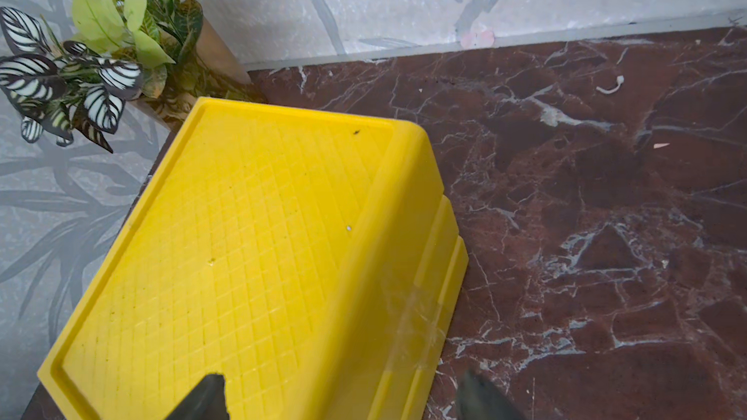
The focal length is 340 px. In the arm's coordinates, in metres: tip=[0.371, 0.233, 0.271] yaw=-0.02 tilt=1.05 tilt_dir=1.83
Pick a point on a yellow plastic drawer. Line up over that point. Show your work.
Yellow plastic drawer: at (283, 267)
Spot straight below the gripper: (470, 399)
Offset right in the picture ≈ -0.051 m
Offset up in the picture ≈ 0.051 m
Picture right, in the arm's axes = (cos(yaw), sin(yaw)) = (cos(-0.02), sin(-0.02)) = (1.000, -0.020)
Picture up, in the arm's axes = (-sin(yaw), cos(yaw)) = (0.020, 1.000)
Move = offset right × picture right + offset up × picture up = -0.051 × (1.000, -0.020) + 0.051 × (0.020, 1.000) = (-0.050, 0.052) m
New position = tip + move = (0.371, 0.233) + (-0.050, 0.052) = (0.321, 0.285) m
Length of the move = √((-0.050)² + 0.052²) = 0.072 m
Lined up to begin with (within 0.02 m)? 0.072 ≥ 0.02, so no
